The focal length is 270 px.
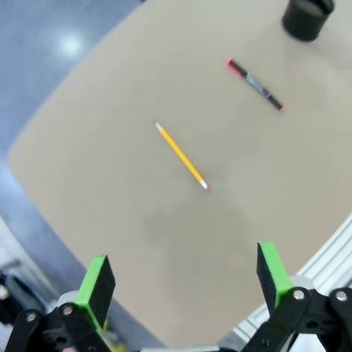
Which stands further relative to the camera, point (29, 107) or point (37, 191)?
point (29, 107)

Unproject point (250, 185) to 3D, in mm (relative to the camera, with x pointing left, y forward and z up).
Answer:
(-129, 449, -17)

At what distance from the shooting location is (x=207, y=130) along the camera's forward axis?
18.29 inches

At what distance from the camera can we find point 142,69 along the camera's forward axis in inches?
19.21

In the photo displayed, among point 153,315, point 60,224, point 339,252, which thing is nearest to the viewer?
point 153,315

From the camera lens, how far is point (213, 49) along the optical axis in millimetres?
469

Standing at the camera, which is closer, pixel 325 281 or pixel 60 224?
pixel 60 224

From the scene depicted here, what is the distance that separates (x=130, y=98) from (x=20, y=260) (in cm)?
169.1

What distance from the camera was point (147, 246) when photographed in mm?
473

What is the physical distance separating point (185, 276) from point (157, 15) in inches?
20.70

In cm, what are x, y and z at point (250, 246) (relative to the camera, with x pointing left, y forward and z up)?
(-13.1, 44.6, -12.4)

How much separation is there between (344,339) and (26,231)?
189.8cm

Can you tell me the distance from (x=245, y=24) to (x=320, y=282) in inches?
23.99

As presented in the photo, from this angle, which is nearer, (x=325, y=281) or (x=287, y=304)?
(x=287, y=304)

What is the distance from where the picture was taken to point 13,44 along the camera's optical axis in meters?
1.673

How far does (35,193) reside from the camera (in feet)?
1.689

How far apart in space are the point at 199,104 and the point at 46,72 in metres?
1.578

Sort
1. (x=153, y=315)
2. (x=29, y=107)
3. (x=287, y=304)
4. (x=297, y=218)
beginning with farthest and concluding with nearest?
1. (x=29, y=107)
2. (x=153, y=315)
3. (x=297, y=218)
4. (x=287, y=304)

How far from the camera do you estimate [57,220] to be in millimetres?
504

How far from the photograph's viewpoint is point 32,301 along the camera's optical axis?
1378 mm

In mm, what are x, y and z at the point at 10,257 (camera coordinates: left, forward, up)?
(1210, 1621, -589)

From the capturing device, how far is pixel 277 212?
17.34 inches

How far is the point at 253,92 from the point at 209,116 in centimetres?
9.5
